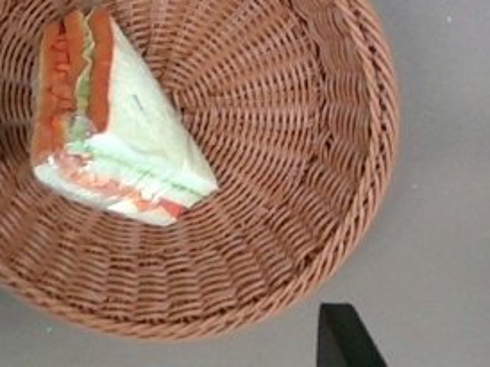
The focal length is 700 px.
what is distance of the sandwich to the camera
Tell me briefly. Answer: 0.333 metres.
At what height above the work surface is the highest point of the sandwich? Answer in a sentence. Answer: Its top is 0.132 metres up.
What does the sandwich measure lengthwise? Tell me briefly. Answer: Maybe 0.133 metres.
